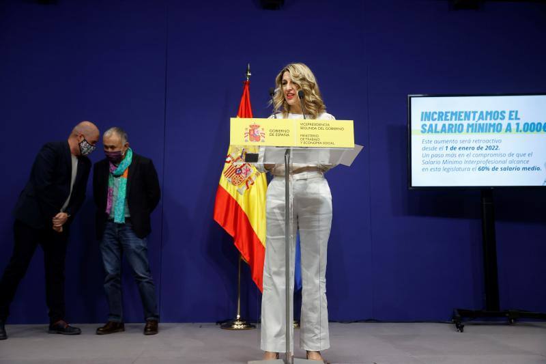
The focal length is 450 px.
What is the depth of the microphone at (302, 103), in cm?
201.2
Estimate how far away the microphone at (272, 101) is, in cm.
215.2
